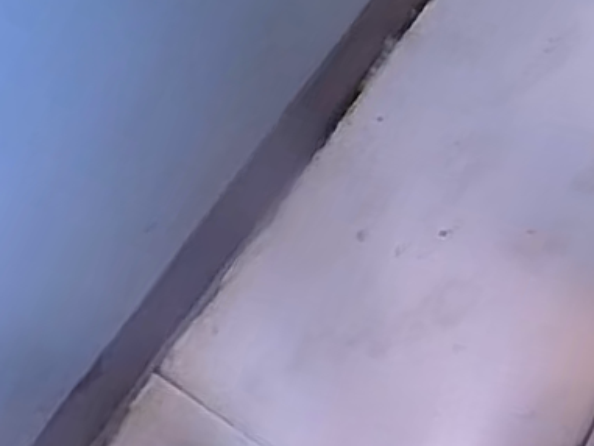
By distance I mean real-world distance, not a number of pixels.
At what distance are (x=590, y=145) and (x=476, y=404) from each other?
23.3 cm

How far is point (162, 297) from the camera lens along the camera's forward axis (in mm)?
759

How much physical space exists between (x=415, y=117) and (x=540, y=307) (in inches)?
7.51

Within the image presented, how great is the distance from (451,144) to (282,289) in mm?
187

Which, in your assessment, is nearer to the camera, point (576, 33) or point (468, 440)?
point (468, 440)

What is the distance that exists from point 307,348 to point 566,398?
20.7 centimetres

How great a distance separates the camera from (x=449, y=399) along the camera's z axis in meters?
0.716

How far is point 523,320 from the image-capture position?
2.370ft

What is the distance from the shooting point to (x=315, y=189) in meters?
0.764

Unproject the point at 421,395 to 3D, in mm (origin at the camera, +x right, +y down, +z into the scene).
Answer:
(99, 135, 721)

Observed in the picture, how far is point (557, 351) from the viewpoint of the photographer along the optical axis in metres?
0.713

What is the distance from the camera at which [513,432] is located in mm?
701

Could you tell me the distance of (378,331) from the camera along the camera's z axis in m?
0.739

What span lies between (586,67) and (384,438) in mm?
358

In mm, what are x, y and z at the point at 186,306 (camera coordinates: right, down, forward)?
(-90, 67, 760)

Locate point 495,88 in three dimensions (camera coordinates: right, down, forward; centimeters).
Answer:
(17.2, -11.7, 77.0)

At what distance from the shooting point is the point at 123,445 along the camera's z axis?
0.731m

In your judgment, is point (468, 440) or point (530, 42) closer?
point (468, 440)

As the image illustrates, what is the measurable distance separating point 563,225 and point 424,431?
0.655ft

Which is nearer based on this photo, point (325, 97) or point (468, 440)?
point (468, 440)

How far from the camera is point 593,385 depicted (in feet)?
2.295
